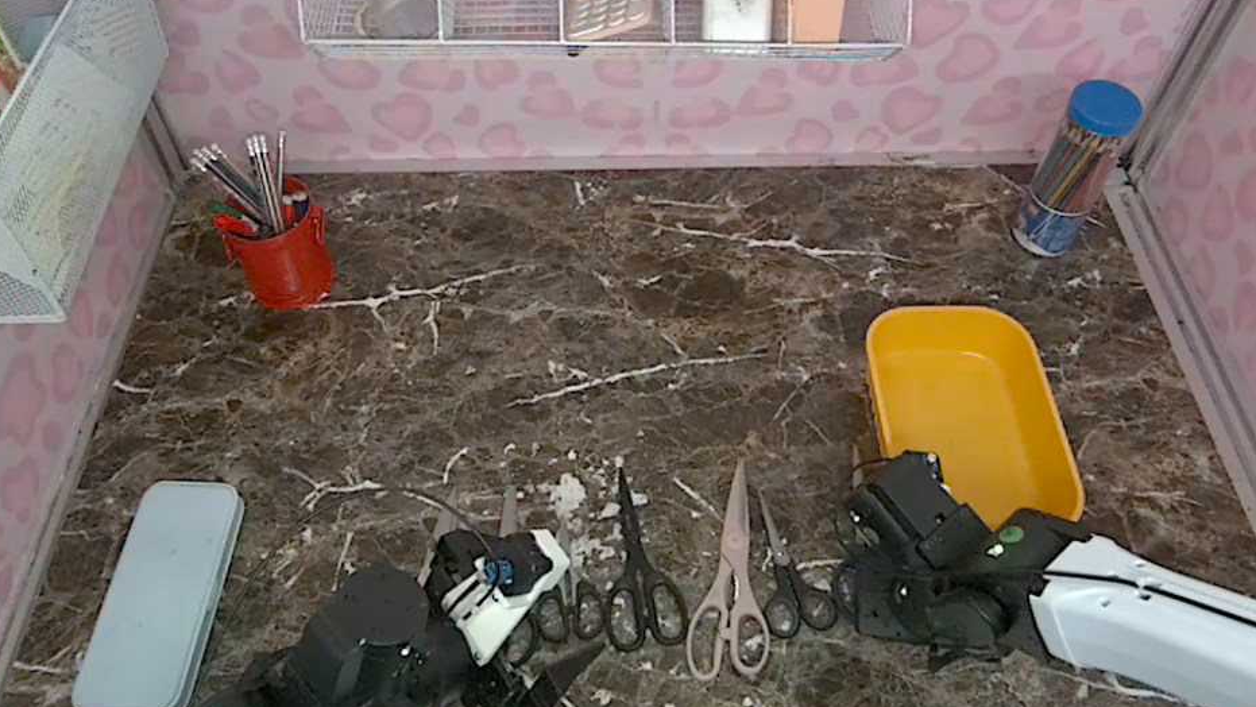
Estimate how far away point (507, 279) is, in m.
1.126
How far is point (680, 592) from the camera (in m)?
0.894
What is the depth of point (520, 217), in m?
1.188
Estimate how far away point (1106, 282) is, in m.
1.113
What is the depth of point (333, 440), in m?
1.003
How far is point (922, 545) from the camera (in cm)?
68.4
